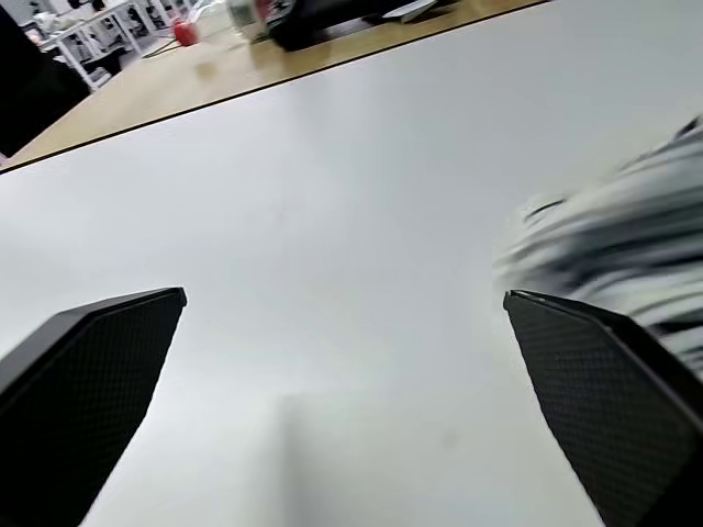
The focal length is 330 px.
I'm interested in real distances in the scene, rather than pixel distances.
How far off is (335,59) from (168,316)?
1.035ft

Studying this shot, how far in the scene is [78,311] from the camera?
2.65 inches

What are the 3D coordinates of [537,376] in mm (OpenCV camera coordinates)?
(48, 25, 87)

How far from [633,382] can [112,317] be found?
0.320 ft

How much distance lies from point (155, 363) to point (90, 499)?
3.0 centimetres

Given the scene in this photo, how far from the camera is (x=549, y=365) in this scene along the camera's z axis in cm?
7.6

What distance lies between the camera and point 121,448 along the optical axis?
0.071 meters

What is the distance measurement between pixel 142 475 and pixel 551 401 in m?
0.121

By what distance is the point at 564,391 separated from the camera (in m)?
0.072

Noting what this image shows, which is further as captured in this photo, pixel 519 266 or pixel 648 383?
pixel 519 266

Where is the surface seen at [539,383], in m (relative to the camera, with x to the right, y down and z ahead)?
(0.048, 0.026, 0.086)

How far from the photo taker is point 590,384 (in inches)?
2.55

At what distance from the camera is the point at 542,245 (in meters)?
0.111

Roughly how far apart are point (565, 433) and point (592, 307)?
3.1 centimetres

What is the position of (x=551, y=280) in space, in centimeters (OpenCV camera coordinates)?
(6.3, 0.0, 10.5)

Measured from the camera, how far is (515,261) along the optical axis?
0.113 meters

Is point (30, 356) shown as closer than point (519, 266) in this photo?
Yes

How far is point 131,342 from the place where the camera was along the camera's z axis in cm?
7.5

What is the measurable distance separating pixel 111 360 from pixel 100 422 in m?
0.012

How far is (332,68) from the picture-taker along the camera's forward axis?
0.999 ft
